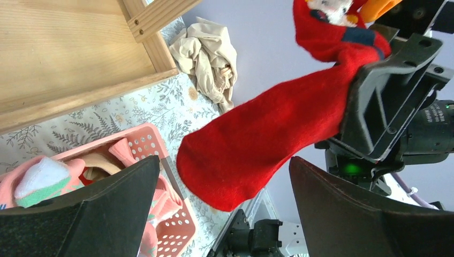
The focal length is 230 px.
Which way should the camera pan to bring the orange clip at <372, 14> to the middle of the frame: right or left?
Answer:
right
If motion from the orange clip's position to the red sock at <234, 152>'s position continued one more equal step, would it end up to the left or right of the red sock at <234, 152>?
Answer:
left
